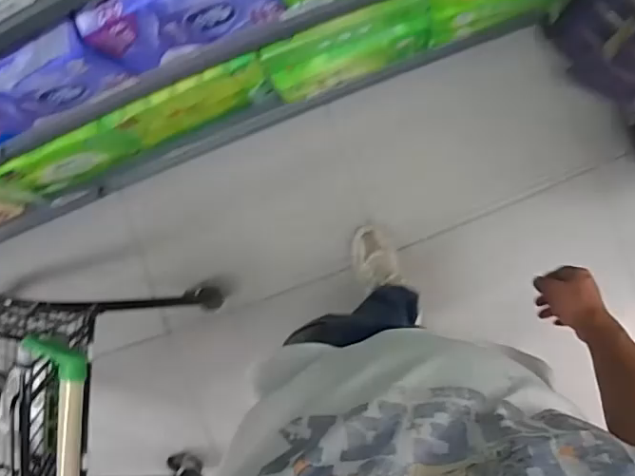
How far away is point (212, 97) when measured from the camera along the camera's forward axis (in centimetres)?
117.9

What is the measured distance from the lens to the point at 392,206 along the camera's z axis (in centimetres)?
142.7

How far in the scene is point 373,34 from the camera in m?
1.151

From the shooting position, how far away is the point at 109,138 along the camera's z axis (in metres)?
1.171

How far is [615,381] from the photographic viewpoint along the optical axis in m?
0.508

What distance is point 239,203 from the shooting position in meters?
1.443

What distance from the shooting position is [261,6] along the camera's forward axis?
0.860 metres

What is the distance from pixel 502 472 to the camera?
26.5 centimetres
